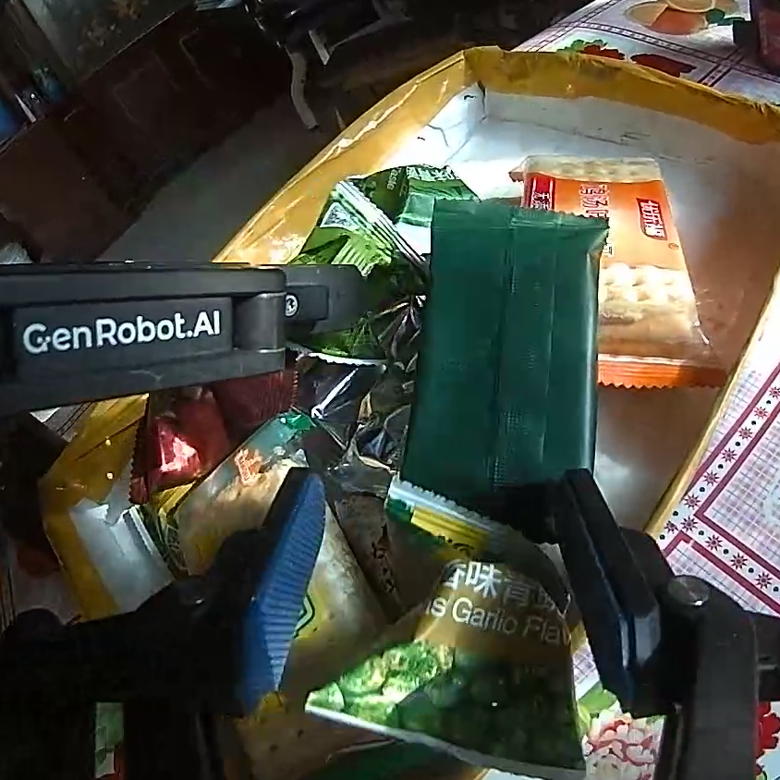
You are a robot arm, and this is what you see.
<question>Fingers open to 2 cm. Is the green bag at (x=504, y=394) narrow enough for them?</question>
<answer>No</answer>
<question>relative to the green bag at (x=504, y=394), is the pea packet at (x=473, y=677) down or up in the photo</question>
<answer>Down</answer>
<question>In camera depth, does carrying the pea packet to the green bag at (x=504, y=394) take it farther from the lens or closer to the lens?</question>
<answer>Farther</answer>
